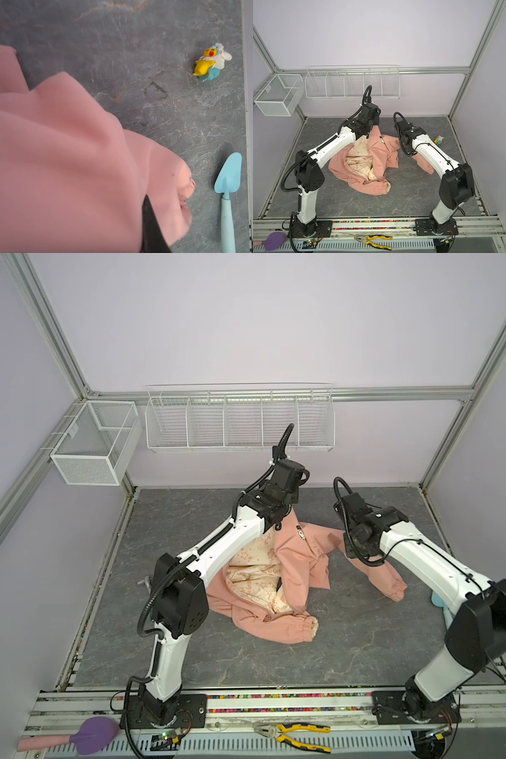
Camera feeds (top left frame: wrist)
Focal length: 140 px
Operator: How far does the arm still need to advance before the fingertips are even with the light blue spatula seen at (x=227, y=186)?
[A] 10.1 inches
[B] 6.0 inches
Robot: B
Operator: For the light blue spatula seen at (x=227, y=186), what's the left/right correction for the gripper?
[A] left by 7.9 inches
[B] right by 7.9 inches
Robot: B
